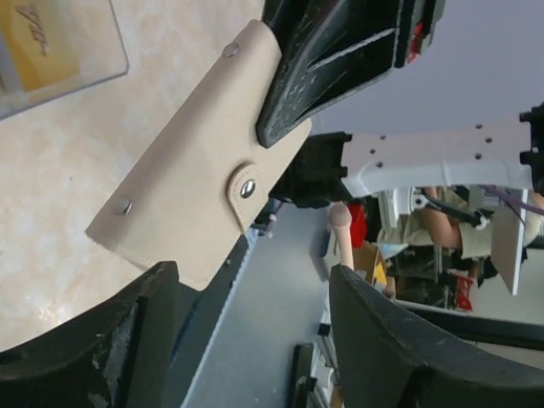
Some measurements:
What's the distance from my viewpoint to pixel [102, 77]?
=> 15.0 inches
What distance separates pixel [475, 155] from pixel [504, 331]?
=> 184.6 inches
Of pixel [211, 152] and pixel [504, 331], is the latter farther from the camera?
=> Yes
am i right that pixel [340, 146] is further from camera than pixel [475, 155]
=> Yes
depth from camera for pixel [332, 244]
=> 39.0 inches
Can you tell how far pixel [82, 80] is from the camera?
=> 14.2 inches
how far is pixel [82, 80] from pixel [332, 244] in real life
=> 28.2 inches
